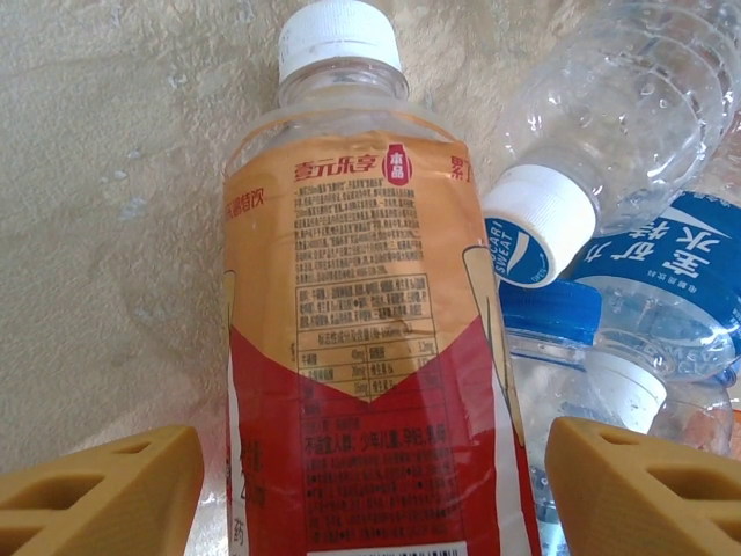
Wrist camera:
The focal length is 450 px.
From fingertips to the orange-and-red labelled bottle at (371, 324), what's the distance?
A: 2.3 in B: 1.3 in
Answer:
B
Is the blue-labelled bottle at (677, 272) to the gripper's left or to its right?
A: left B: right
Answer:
B
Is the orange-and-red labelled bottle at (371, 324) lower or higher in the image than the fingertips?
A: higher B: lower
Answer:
A
